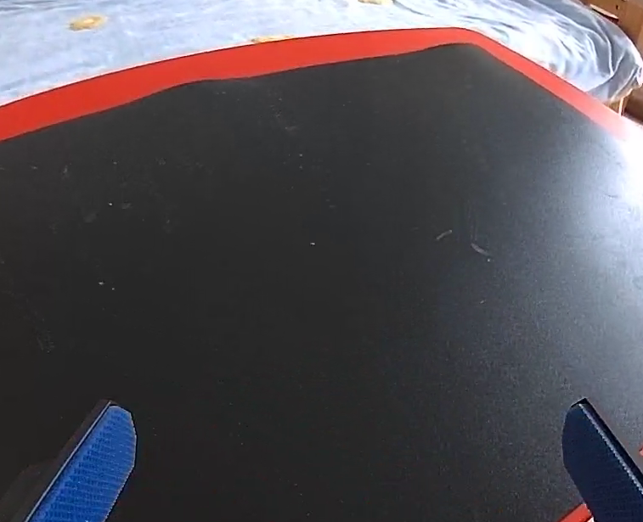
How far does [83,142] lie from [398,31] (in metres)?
0.404

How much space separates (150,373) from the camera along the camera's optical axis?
0.807 feet

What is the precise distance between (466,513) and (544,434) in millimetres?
60

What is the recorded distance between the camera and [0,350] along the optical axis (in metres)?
0.245

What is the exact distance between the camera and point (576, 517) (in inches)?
7.80

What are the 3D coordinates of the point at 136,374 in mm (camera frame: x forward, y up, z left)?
(245, -56, 92)

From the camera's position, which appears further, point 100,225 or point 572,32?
point 572,32

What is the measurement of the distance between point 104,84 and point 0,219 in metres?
0.204

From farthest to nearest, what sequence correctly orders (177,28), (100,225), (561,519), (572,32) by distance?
(572,32) > (177,28) > (100,225) > (561,519)

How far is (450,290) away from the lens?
0.296m

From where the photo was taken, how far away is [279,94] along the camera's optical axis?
0.455 m

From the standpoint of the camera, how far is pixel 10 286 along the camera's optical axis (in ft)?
0.912

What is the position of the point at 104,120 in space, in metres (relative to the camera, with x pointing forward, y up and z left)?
(0.412, 0.121, 0.187)

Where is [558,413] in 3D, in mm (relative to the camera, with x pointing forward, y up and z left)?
(238, -78, -120)

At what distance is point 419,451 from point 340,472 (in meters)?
0.038

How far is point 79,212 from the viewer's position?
0.327 m

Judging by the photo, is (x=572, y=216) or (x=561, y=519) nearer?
(x=561, y=519)

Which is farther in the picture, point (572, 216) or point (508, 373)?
point (572, 216)

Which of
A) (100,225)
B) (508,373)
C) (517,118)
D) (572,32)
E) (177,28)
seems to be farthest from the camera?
(572,32)

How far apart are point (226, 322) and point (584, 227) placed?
259 mm

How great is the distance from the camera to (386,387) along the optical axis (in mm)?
249

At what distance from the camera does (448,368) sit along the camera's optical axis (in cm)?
25.8

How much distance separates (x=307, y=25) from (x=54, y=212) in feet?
1.869
